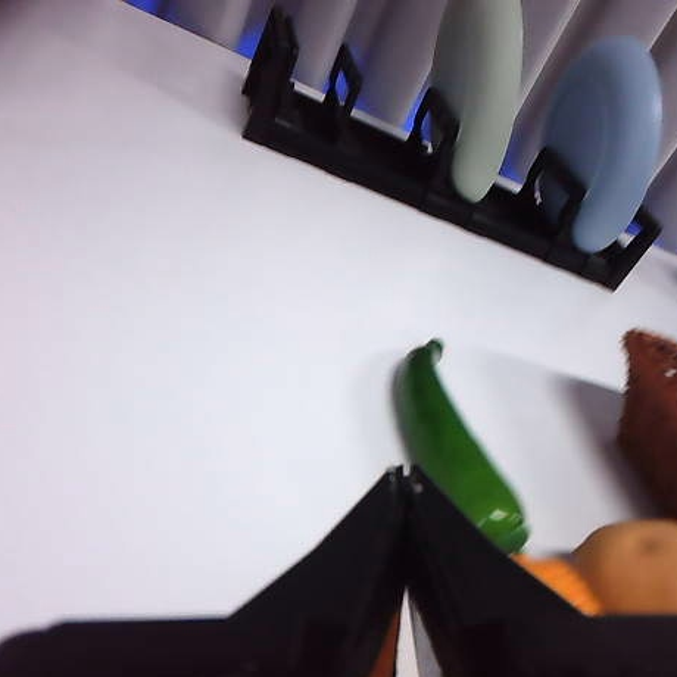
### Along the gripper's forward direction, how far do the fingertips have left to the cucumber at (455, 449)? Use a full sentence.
The axial distance from the jaws to the cucumber at (455, 449) is 15.1 cm.

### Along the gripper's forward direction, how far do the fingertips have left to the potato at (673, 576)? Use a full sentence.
The axial distance from the jaws to the potato at (673, 576) is 10.3 cm.

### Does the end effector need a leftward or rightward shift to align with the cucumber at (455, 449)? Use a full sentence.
Relative to the gripper, the cucumber at (455, 449) is on the right.

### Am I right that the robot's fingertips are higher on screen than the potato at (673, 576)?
Yes.

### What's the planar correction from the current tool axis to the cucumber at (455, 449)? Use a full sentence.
The sideways and vertical offset from the gripper's axis to the cucumber at (455, 449) is 2.3 cm right and 7.4 cm down.

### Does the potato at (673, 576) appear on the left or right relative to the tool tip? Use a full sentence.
From the hand's current position, the potato at (673, 576) is to the right.

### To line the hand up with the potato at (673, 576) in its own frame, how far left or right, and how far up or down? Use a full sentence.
To center the potato at (673, 576) on the tool axis, the gripper moves 10.6 cm right and 10.3 cm down.

